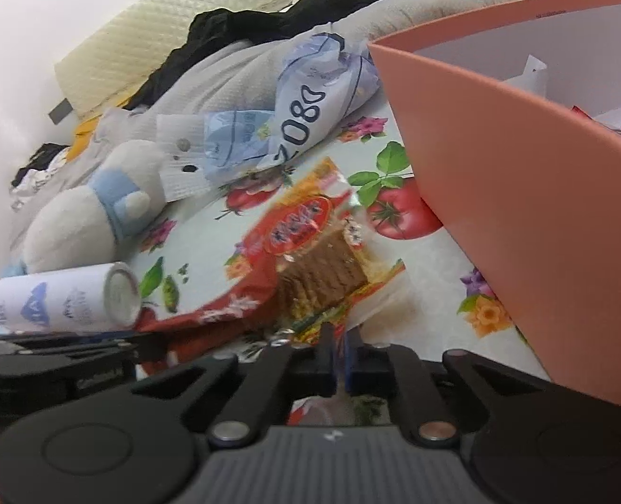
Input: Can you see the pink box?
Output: yes
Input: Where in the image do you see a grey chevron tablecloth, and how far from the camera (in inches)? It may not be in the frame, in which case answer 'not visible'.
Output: not visible
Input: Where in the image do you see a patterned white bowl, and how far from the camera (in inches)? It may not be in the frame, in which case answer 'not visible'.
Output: not visible
